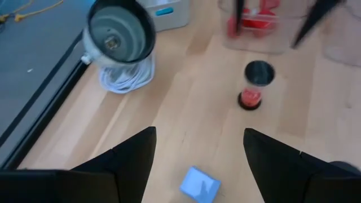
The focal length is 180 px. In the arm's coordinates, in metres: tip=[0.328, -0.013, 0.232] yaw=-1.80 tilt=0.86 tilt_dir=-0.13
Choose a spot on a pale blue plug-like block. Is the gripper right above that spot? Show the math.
Pale blue plug-like block: pixel (199, 184)
Spot straight below the gripper: (204, 179)
Error right in the image ~ -0.008 m
Error up in the image ~ -0.008 m
Image right, in the arm's axes = (cos(yaw), sin(yaw)) = (cos(-1.80), sin(-1.80)) = (-0.227, -0.974)
Image up, in the arm's axes = (-sin(yaw), cos(yaw)) = (0.974, -0.227)
Move = error right * image right + error up * image up = -0.008 * (-0.227, -0.974) + (-0.008) * (0.974, -0.227) = (-0.006, 0.010) m
Goal = tip + move = (0.328, -0.013) + (-0.006, 0.010) = (0.322, -0.003) m
Length of the move = sqrt((-0.006)**2 + 0.010**2) = 0.012 m
Lined up (within 0.02 m)? 0.012 < 0.02, so yes
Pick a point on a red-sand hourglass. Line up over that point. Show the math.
Red-sand hourglass: pixel (257, 84)
Spot straight below the gripper: (204, 179)
Error right in the image ~ 0.088 m
Error up in the image ~ 0.121 m
Image right, in the arm's axes = (cos(yaw), sin(yaw)) = (cos(-1.80), sin(-1.80)) = (-0.227, -0.974)
Image up, in the arm's axes = (-sin(yaw), cos(yaw)) = (0.974, -0.227)
Move = error right * image right + error up * image up = 0.088 * (-0.227, -0.974) + 0.121 * (0.974, -0.227) = (0.098, -0.113) m
Goal = tip + move = (0.328, -0.013) + (0.098, -0.113) = (0.426, -0.126) m
Length of the move = sqrt(0.098**2 + (-0.113)**2) = 0.150 m
Already lined up (within 0.02 m)? 0.150 >= 0.02, so no
